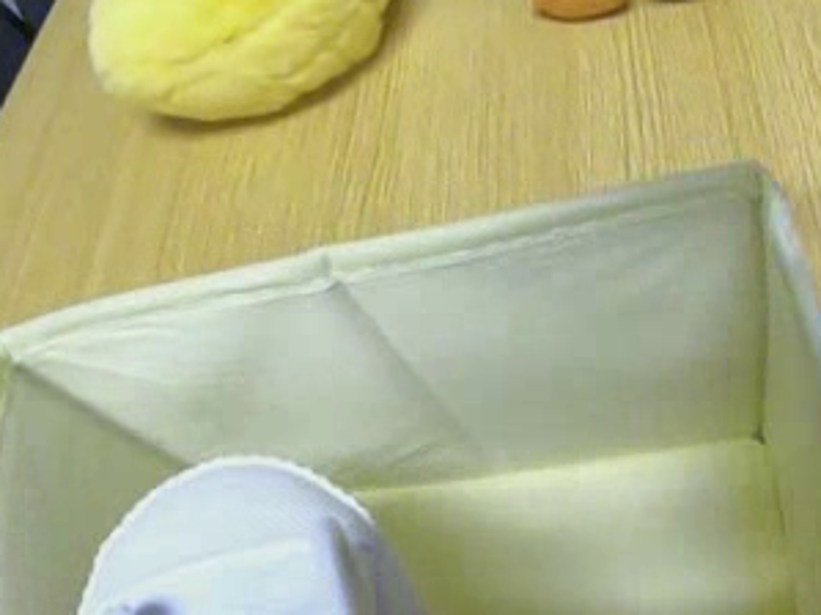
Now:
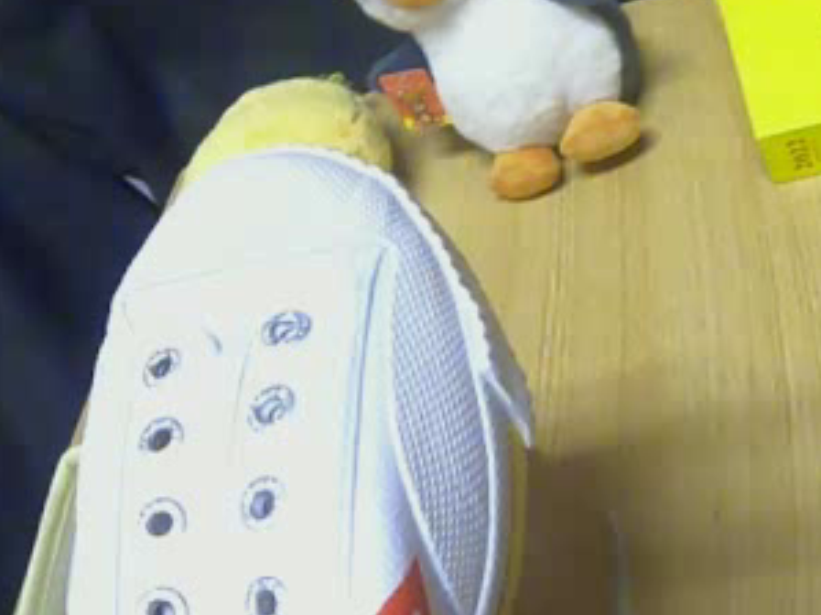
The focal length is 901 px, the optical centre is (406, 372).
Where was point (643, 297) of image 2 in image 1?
[768, 159]
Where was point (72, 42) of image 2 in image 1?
out of view
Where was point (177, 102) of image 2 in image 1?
out of view
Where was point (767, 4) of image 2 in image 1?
out of view
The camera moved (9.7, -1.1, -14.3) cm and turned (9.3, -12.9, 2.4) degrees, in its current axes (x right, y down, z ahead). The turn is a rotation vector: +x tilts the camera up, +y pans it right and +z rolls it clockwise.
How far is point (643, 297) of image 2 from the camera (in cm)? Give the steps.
Same point in image 1: (768, 159)
Lens distortion: too large to triangulate
Estimated depth ≈ 45.5 cm
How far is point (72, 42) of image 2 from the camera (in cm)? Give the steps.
Same point in image 1: out of view, so can't triangulate
Estimated depth ≈ 93.5 cm
